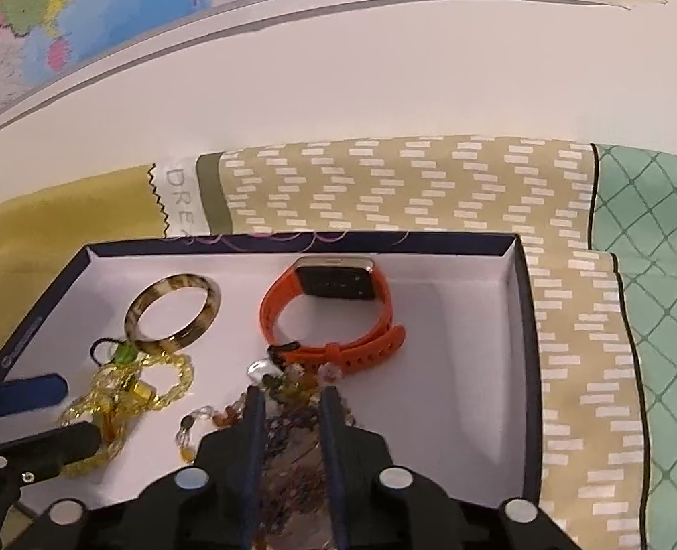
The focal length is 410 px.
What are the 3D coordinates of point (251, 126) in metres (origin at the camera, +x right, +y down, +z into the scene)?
(-0.064, -0.115, 0.297)

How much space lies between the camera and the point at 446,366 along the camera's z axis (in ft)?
0.591

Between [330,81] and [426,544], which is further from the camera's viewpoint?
[330,81]

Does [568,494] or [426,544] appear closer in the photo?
[426,544]

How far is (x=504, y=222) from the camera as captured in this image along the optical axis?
0.267 metres

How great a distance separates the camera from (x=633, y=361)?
0.154m

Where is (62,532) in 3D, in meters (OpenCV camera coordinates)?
(-0.049, 0.047, 0.051)

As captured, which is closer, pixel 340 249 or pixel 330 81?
pixel 340 249

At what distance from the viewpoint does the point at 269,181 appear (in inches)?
11.71

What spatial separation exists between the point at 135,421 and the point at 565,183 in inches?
11.52

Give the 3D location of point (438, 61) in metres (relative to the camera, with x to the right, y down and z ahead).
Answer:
(0.067, -0.136, 0.235)

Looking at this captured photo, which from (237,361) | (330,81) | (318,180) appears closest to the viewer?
(237,361)

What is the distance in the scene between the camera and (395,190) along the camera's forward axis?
0.277m

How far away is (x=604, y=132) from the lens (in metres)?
0.228

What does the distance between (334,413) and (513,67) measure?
235 mm

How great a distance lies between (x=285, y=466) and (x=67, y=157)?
39.6 centimetres

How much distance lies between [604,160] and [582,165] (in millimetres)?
18

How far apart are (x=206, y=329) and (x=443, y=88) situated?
21.2 centimetres

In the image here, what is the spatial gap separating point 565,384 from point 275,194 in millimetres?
232

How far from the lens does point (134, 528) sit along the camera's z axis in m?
0.056

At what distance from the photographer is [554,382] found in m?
0.163

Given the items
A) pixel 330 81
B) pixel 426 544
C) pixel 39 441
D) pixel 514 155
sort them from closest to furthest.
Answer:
pixel 426 544 → pixel 39 441 → pixel 514 155 → pixel 330 81

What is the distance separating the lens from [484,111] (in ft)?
0.811
